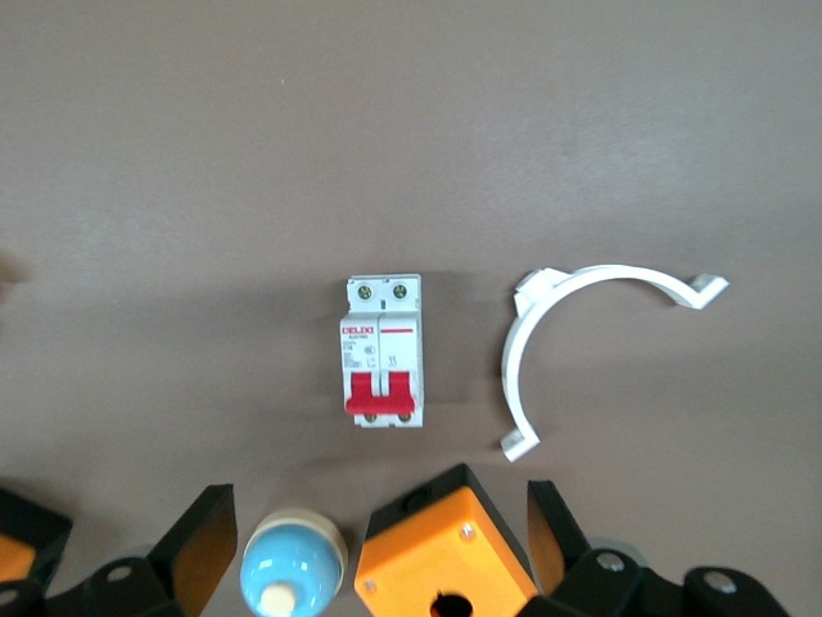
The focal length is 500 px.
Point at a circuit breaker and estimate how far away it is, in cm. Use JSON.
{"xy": [380, 328], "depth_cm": 23.0}
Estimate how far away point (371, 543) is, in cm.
27.5
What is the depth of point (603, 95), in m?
0.267
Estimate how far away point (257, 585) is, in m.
0.279
